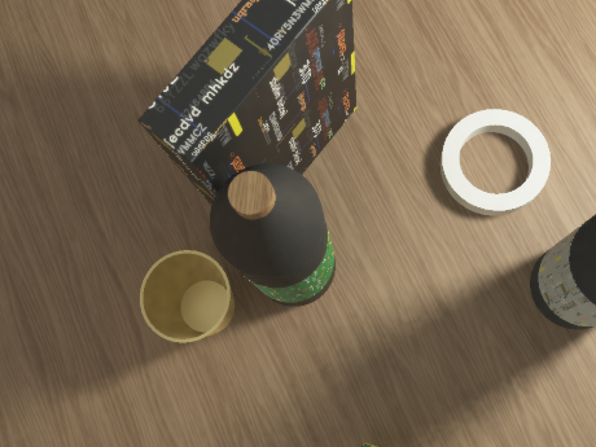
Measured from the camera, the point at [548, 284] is 69.6 centimeters away.
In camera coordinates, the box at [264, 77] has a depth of 54.5 centimeters.
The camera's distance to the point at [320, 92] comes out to 68.2 centimeters.
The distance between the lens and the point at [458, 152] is 78.4 centimeters.
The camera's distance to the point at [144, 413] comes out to 78.0 centimeters.
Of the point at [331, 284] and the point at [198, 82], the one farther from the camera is the point at [331, 284].
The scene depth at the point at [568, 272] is 62.7 centimeters.
